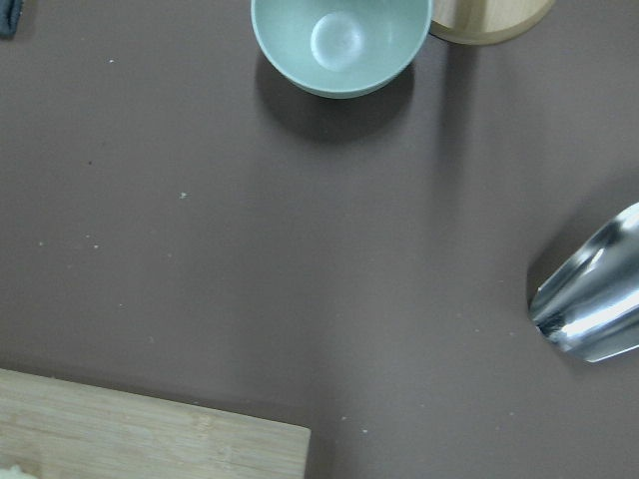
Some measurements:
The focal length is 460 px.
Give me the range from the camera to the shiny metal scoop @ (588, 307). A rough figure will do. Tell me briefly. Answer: The shiny metal scoop @ (588, 307) appears at a camera distance of 334 millimetres.
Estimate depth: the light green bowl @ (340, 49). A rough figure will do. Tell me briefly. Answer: The camera is separated from the light green bowl @ (340, 49) by 382 millimetres.
